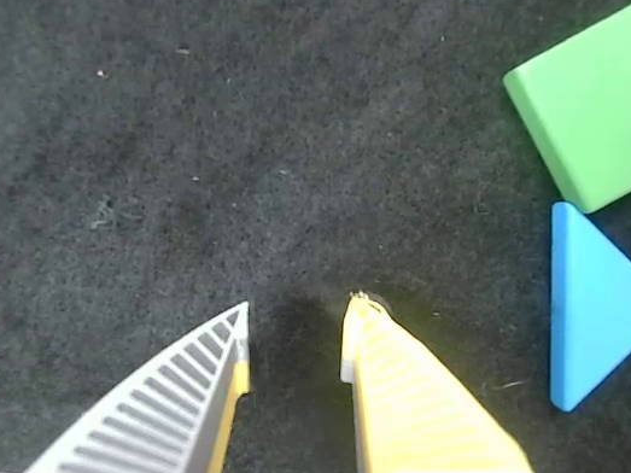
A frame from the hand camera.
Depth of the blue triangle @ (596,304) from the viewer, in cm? 12.4 cm
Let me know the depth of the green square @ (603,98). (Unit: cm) 11.8 cm
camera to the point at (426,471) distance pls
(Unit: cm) 8.2 cm
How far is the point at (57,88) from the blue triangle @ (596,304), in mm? 131 mm
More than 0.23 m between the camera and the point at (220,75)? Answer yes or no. no
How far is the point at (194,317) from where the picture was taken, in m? 0.132 m
